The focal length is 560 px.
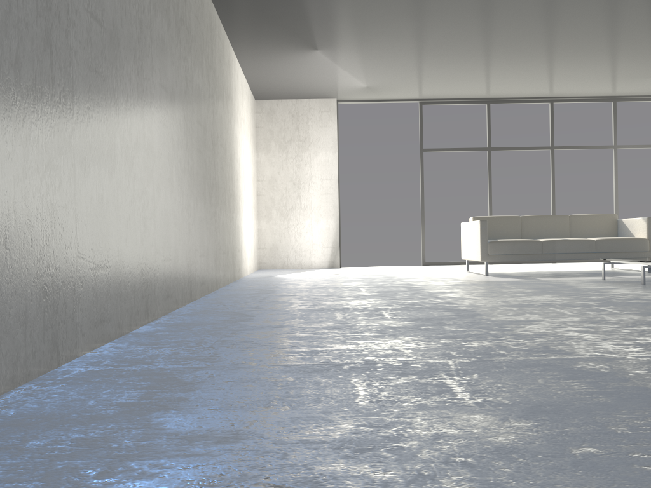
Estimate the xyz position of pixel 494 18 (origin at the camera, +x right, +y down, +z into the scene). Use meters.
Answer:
(1.61, -2.16, 5.38)

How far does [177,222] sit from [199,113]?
112cm

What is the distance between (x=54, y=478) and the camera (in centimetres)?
97

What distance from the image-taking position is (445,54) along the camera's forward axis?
6.41 m

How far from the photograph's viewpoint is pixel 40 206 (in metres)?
1.77

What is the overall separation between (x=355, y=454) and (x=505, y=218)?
5908mm

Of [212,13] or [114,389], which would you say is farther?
[212,13]

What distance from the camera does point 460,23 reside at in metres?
5.49

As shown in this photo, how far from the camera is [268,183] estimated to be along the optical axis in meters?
8.30

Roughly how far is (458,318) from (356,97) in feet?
19.6

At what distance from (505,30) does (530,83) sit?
223cm

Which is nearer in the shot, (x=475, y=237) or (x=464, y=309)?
(x=464, y=309)

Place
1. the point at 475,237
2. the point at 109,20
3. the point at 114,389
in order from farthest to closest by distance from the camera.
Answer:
the point at 475,237
the point at 109,20
the point at 114,389

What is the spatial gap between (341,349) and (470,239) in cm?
457

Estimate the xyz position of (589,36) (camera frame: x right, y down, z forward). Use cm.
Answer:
(278, -218, 593)

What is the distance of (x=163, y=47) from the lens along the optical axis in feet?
10.7

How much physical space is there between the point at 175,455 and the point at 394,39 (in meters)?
5.56

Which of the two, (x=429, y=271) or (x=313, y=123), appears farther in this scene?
(x=313, y=123)

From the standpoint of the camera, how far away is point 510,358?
1877 mm

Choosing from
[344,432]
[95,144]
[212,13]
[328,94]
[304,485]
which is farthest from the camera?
[328,94]

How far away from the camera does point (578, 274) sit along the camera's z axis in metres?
5.85

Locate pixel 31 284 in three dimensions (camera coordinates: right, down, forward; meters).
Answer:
(-0.89, 0.12, 1.71)

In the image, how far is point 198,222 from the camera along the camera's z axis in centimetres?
414
